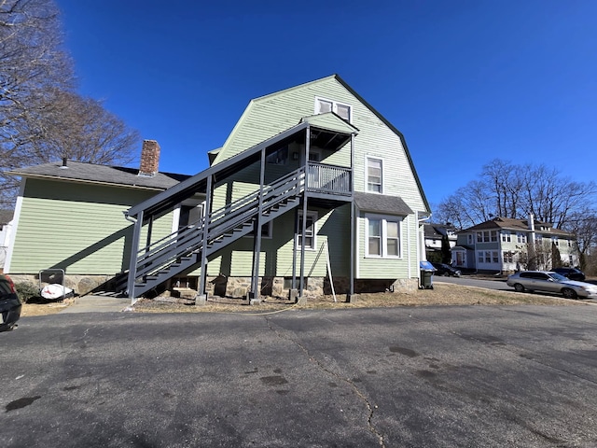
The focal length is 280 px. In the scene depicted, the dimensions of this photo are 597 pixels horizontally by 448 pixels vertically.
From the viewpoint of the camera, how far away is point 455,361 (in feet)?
16.8

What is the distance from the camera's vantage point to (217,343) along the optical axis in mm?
5586

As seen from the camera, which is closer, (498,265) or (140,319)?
(140,319)

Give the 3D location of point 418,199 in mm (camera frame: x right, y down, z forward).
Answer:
(6723, -1386, 15547)

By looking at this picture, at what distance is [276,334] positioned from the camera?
6383 mm

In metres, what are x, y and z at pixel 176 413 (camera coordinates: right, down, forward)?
(-1.34, 2.09, 3.06)

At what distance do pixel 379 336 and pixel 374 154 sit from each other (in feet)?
35.0

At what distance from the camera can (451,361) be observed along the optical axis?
201 inches

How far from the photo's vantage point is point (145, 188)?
446 inches

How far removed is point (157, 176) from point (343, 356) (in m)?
11.7

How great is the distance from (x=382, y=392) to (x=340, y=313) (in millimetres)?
5538

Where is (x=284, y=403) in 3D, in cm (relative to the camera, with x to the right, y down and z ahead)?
(-18, 218, 336)

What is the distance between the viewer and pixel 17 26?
14094 mm

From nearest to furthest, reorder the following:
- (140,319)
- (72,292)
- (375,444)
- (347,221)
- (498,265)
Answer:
(375,444)
(140,319)
(72,292)
(347,221)
(498,265)

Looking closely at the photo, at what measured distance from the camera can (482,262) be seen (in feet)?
143

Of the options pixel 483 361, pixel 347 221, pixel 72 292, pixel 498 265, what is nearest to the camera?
pixel 483 361

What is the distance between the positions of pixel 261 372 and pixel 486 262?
49.0 metres

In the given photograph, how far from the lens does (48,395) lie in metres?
3.39

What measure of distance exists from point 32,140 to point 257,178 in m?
14.6

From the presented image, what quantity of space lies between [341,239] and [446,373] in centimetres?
935

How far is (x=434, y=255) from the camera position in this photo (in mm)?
47438

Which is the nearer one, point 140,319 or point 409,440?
point 409,440
